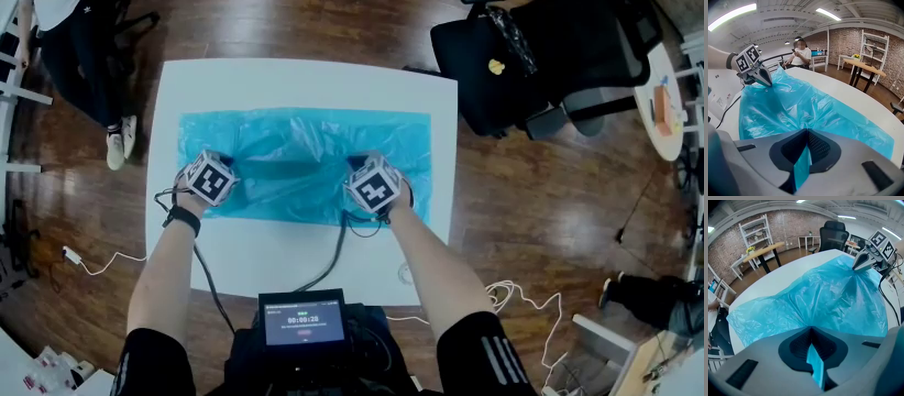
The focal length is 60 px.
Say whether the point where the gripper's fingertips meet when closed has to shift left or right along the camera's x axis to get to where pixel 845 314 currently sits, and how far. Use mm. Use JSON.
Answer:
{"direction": "right", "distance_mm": 80}

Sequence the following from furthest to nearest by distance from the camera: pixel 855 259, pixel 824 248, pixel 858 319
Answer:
pixel 824 248 → pixel 855 259 → pixel 858 319

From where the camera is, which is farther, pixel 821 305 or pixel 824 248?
pixel 824 248

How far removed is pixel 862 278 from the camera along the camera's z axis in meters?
0.170

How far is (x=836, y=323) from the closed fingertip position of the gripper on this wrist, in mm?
55

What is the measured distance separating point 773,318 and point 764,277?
7.15 inches

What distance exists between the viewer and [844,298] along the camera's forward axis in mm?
139

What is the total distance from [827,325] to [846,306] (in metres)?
0.071

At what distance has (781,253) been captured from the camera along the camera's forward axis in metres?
2.508

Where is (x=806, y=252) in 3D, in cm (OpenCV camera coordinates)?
(1.1, -220.9, 234.7)

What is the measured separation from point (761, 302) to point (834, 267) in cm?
29.3

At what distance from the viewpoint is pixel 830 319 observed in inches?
4.84

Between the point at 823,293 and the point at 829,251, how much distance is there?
0.410 meters

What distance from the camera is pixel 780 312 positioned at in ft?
0.449

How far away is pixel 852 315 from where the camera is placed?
11.9cm

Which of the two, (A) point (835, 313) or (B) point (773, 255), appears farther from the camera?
(B) point (773, 255)

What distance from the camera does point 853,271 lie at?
7.43 inches

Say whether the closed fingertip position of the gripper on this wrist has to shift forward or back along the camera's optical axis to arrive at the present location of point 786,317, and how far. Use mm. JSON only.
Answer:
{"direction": "forward", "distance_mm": 21}

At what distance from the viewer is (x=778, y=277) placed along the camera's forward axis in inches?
7.90

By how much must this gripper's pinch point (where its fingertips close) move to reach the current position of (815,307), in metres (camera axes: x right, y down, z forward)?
(0.006, -0.029, 0.026)

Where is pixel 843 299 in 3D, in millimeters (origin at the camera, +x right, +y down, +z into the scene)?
(100, 4, 138)

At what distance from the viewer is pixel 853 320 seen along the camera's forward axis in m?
0.114

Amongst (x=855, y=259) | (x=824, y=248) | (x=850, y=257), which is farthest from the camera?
(x=824, y=248)

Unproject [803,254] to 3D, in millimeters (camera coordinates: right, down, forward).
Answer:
(-159, -1968, 2221)

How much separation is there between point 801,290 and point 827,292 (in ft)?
0.239

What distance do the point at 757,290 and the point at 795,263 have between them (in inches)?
7.67

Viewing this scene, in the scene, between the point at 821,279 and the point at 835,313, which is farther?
the point at 821,279
